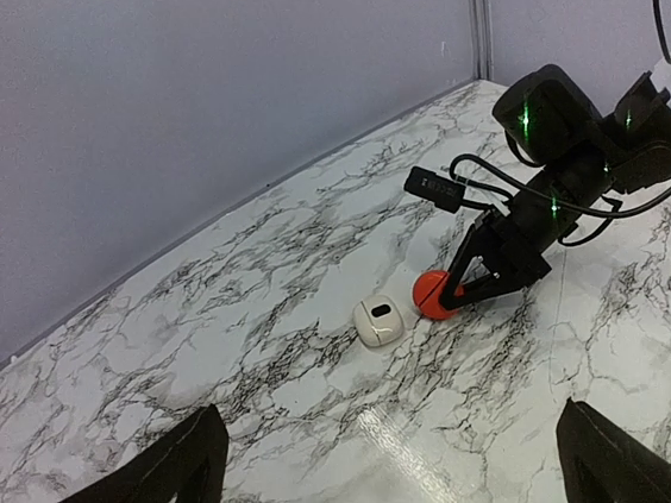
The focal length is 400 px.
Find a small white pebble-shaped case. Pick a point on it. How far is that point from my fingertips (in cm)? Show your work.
Where the fingertips would meet: at (391, 434), depth ≈ 9.3 cm
Small white pebble-shaped case: at (378, 324), depth ≈ 37.6 cm
Ahead = object depth − fingertip depth = 37.6 − 9.3 = 28.3 cm
Right of the fingertips ≈ -1.0 cm
Down from the fingertips ≈ 4.1 cm
Total distance = √(ahead² + right² + down²) = √(28.3² + (-1.0)² + 4.1²) = 28.6 cm
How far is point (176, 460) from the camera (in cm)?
6.8
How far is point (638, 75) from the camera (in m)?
0.59
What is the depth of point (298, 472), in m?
0.29
